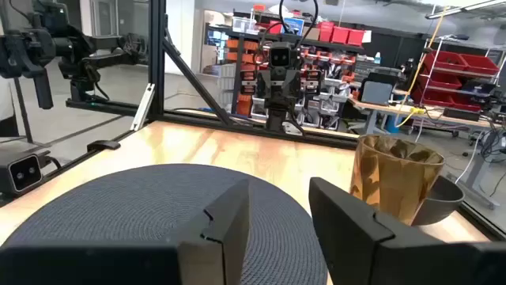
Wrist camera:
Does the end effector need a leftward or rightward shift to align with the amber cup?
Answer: right
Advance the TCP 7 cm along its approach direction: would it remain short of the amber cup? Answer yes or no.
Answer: yes
